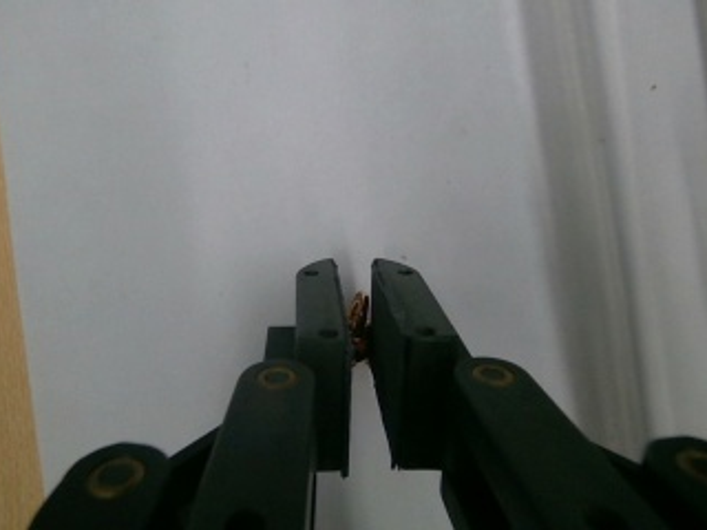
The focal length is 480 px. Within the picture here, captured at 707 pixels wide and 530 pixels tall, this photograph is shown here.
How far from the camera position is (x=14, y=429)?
0.134 meters

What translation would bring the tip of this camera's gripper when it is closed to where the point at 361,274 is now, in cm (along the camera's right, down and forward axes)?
(0.3, -0.4, 0.6)

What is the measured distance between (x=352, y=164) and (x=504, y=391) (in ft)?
0.235

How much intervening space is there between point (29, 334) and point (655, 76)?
0.560 ft

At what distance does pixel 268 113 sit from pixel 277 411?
0.082m

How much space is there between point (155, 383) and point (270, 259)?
4.3cm

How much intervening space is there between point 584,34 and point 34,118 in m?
0.141

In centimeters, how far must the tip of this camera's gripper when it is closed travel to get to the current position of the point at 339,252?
1.3

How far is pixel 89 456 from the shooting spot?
0.056 m

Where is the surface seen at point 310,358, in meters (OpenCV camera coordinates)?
(-0.007, 0.015, 0.074)

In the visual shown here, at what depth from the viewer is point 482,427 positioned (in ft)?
0.203

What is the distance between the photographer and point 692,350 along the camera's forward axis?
0.125m

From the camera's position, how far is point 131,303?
11.7cm

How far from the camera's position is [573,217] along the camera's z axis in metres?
0.124

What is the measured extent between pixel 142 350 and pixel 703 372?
140 mm

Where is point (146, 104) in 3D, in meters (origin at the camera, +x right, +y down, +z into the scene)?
(-0.053, -0.041, 0.118)

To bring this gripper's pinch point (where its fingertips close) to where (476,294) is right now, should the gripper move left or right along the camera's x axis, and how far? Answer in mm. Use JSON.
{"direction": "right", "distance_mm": 31}

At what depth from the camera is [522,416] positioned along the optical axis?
0.206 ft

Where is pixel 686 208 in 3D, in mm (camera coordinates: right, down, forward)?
(82, -14, 126)

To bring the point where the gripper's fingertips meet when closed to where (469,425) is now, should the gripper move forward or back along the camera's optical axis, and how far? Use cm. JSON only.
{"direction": "back", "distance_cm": 4.7}

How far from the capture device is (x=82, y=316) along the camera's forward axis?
11.7 cm

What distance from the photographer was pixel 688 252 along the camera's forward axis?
12.5 cm
